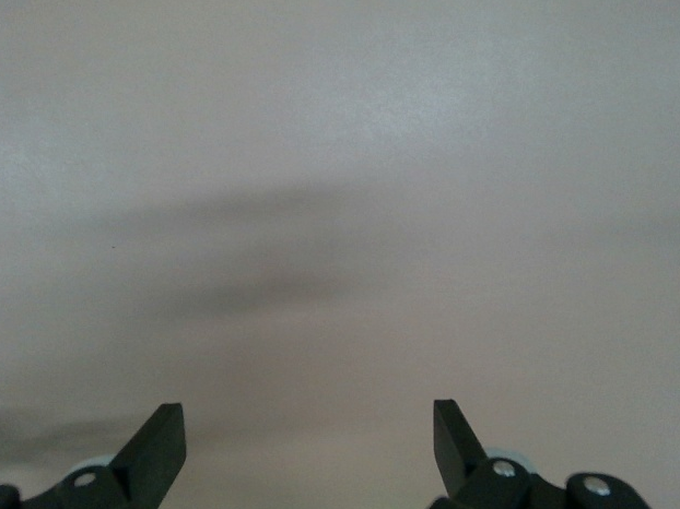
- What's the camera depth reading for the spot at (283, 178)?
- roughly 47.6 cm
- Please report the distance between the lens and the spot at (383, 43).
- roughly 44.1 cm
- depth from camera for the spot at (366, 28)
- roughly 43.8 cm
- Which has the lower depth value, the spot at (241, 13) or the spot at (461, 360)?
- the spot at (241, 13)
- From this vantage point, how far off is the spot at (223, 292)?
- roughly 50.8 cm
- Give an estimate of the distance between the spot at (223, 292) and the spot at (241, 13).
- roughly 30.7 cm
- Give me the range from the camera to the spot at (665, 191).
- roughly 47.4 cm
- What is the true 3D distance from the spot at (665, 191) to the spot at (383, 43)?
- roughly 35.8 cm
